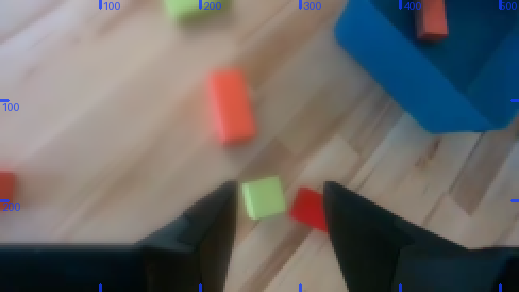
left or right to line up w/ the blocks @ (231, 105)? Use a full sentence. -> Relative to the gripper, the blocks @ (231, 105) is on the left.
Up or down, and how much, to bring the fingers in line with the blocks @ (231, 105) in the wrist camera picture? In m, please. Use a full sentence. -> According to the wrist camera, the blocks @ (231, 105) sits relative to the claw's center line at 0.014 m up.
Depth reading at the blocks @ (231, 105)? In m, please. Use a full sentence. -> The camera sees the blocks @ (231, 105) at a depth of 0.220 m.
